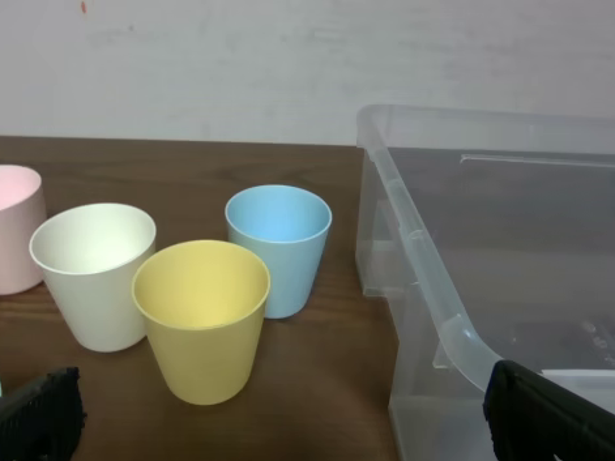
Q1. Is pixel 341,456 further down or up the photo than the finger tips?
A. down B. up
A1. A

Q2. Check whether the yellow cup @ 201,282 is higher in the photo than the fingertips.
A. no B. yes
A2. B

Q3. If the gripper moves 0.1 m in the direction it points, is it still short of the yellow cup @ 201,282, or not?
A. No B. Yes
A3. B

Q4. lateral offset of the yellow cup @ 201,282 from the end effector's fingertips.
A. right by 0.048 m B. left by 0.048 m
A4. B

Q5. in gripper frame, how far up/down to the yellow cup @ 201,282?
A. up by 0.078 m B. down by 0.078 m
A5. B

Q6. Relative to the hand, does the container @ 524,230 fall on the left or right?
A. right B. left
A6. A

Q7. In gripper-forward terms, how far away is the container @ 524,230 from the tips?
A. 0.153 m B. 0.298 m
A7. B

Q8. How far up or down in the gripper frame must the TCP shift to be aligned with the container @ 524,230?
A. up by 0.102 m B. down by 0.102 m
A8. B

